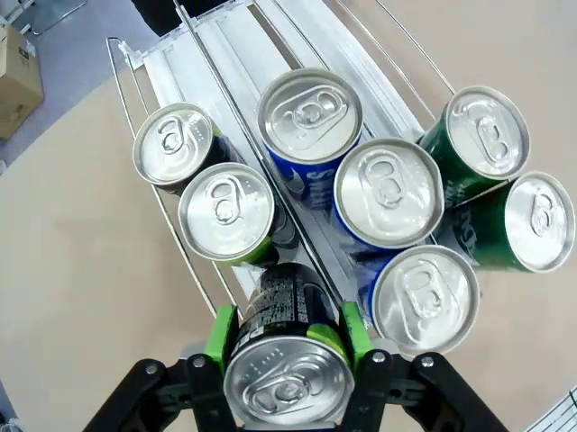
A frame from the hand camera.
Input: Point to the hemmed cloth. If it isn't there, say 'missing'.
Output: missing
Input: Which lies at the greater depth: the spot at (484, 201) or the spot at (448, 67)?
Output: the spot at (448, 67)
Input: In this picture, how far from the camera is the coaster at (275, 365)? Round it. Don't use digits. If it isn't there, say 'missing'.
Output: missing
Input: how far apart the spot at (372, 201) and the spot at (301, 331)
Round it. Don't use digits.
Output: three inches
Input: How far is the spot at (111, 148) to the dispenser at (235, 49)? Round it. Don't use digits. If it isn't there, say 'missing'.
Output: seven inches
